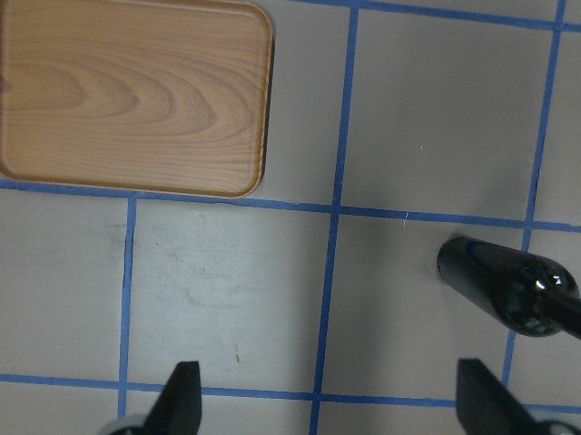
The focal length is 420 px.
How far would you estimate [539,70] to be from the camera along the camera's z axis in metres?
0.505

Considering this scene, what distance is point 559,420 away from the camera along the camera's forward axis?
1.818 feet

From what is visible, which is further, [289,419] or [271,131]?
[289,419]

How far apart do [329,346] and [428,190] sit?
23.1 cm

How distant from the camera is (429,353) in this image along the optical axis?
0.537 m

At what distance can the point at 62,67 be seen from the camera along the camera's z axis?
1.574 ft

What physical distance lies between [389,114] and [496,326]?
0.302 m

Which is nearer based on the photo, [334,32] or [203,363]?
[334,32]

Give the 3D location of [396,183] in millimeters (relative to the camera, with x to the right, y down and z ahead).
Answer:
(124, -41, 512)

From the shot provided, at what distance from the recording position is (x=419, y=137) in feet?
1.664

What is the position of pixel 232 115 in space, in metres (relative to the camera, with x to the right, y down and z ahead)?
(-0.073, -0.119, 0.494)

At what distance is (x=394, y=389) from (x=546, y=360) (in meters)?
0.203

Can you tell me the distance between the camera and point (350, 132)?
0.503 metres

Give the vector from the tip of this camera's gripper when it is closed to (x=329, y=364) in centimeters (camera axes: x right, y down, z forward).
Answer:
(3.3, 12.9, 37.1)

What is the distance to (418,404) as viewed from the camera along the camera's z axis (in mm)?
543

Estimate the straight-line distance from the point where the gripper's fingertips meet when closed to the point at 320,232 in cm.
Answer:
35.6

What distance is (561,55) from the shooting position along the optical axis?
1.655 ft

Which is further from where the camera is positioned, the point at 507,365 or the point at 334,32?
the point at 507,365

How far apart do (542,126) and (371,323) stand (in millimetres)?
321

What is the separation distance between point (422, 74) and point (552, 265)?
0.860 ft

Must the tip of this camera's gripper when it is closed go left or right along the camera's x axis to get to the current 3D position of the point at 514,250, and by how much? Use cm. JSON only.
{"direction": "right", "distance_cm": 20.7}

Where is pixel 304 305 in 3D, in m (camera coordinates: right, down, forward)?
(0.013, 0.111, 0.523)

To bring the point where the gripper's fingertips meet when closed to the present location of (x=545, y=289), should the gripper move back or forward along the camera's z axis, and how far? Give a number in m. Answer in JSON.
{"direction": "forward", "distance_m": 0.188}

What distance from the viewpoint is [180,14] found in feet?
1.574

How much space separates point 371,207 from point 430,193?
2.94 inches
